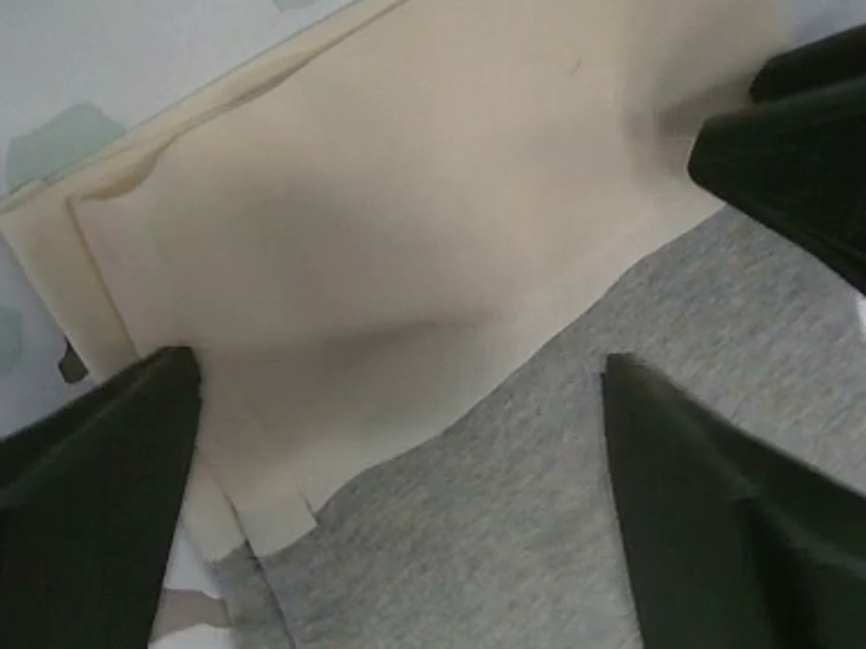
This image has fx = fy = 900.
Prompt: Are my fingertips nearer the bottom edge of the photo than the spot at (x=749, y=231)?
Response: yes

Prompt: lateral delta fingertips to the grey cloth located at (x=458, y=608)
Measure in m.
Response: 0.010 meters right

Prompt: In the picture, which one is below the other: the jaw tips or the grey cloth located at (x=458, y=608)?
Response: the grey cloth located at (x=458, y=608)

